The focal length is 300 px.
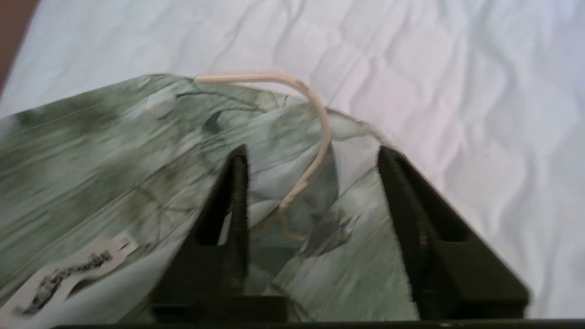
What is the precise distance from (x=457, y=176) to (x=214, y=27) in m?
0.353

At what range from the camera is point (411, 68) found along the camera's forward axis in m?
0.299

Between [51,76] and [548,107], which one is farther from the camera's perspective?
[51,76]

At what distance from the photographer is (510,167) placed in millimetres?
263

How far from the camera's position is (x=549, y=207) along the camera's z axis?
25.3 centimetres

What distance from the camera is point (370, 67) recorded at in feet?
1.033

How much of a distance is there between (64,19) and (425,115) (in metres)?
0.633

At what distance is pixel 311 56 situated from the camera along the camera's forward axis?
34.5cm

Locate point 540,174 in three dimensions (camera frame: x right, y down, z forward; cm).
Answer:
(21.6, 0.7, 25.4)

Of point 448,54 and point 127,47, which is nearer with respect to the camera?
point 448,54

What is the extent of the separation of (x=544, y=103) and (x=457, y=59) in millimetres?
81

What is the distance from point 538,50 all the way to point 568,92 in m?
0.043

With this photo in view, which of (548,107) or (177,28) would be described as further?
(177,28)

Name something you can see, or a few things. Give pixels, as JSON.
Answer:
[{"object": "shirt", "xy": [114, 151]}]

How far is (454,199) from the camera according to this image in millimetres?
287

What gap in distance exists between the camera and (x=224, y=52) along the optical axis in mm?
389

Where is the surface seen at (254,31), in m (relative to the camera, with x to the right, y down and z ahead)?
(-0.050, -0.173, 0.378)

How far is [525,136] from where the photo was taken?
0.252 m
